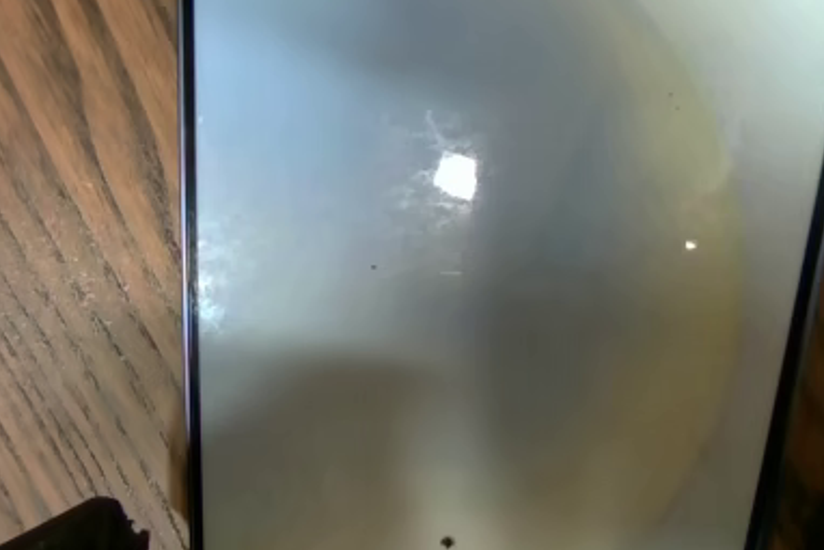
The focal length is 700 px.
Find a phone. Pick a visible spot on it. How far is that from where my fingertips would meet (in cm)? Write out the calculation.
Where the fingertips would meet: at (469, 540), depth ≈ 9.5 cm
Phone: at (520, 95), depth ≈ 8.1 cm
Ahead = object depth − fingertip depth = 8.1 − 9.5 = -1.4 cm
Right of the fingertips ≈ 0.6 cm
Down from the fingertips ≈ -5.6 cm
Distance = √(ahead² + right² + down²) = √((-1.4)² + 0.6² + (-5.6)²) = 5.8 cm
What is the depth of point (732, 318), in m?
0.088
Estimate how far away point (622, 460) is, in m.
0.091
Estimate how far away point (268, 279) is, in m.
0.088
